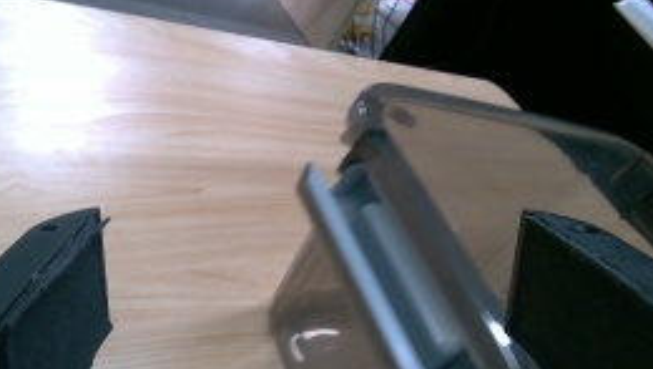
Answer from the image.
the spot at (26, 340) or the spot at (465, 350) farther away: spot at (465, 350)
point-to-point distance the spot at (99, 51)–the grey latch at (388, 274) (centimeters): 28.7
farther item, the grey latch at (388, 274) vs the spot at (629, 197): spot at (629, 197)
the spot at (315, 304) range from camera (centimeters): 24.0
the spot at (315, 304) → the spot at (26, 340) length (centimeters): 18.5
the spot at (86, 166) camera depth (centimeters): 28.8
